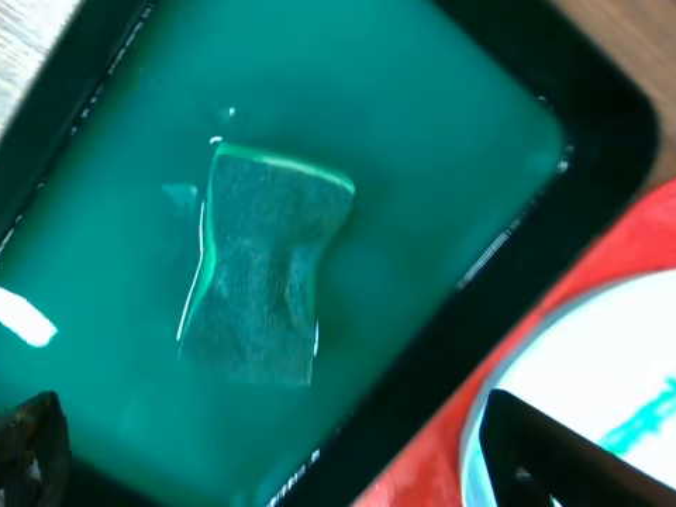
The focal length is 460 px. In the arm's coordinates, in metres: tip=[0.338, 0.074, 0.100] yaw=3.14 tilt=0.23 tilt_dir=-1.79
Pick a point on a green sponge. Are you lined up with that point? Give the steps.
Green sponge: pixel (264, 265)
Where the gripper would land: (263, 290)
Gap right in the picture ≈ 0.000 m
Gap up in the picture ≈ 0.009 m
Picture right, in the arm's axes = (cos(yaw), sin(yaw)) = (cos(3.14), sin(3.14)) = (-1.000, 0.002)
Picture up, in the arm's axes = (-sin(yaw), cos(yaw)) = (-0.002, -1.000)
Move = gap right × picture right + gap up × picture up = 0.000 × (-1.000, 0.002) + 0.009 × (-0.002, -1.000) = (0.000, -0.009) m
New position = tip + move = (0.338, 0.074) + (0.000, -0.009) = (0.338, 0.065) m
Length of the move = √(0.000² + (-0.009)²) = 0.009 m
Lined up (within 0.02 m)? 0.009 < 0.02, so yes
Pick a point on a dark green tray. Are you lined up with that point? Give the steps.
Dark green tray: pixel (106, 183)
Where the gripper would land: (263, 290)
Gap right in the picture ≈ -0.064 m
Gap up in the picture ≈ 0.039 m
Picture right, in the arm's axes = (cos(yaw), sin(yaw)) = (cos(3.14), sin(3.14)) = (-1.000, 0.002)
Picture up, in the arm's axes = (-sin(yaw), cos(yaw)) = (-0.002, -1.000)
Move = gap right × picture right + gap up × picture up = -0.064 × (-1.000, 0.002) + 0.039 × (-0.002, -1.000) = (0.064, -0.039) m
New position = tip + move = (0.338, 0.074) + (0.064, -0.039) = (0.402, 0.035) m
Length of the move = √(0.064² + (-0.039)²) = 0.075 m
Lined up (within 0.02 m)? 0.075 ≥ 0.02, so no
